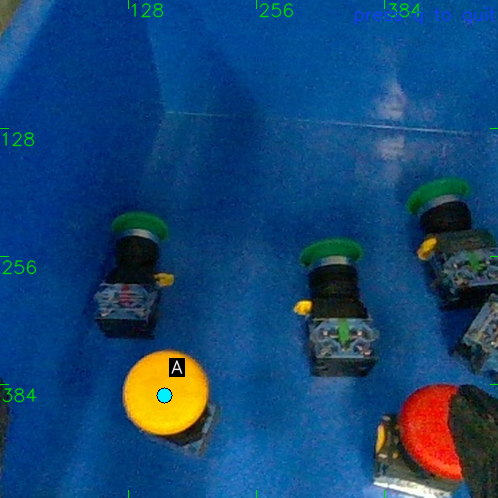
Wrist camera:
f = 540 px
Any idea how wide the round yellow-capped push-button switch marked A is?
1.5 inches.

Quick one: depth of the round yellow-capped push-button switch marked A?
9.5 inches.

